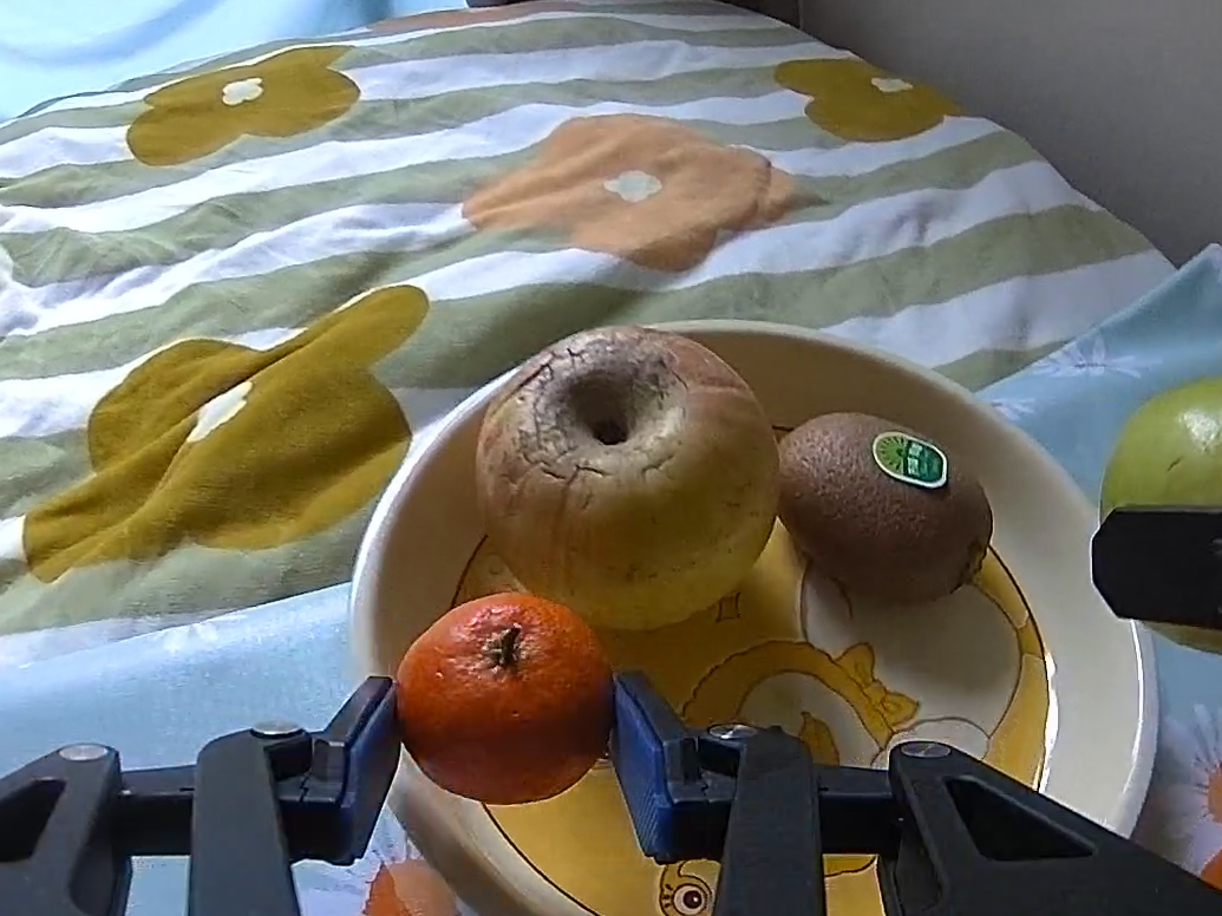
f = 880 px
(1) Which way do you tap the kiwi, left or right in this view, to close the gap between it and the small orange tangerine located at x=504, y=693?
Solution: left
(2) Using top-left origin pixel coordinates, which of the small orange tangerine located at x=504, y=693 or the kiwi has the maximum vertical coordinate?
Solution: the small orange tangerine
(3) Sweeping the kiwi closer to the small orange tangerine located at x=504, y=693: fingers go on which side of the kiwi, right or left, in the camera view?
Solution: right
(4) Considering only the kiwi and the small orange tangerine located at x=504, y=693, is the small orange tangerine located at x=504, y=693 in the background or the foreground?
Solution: the foreground
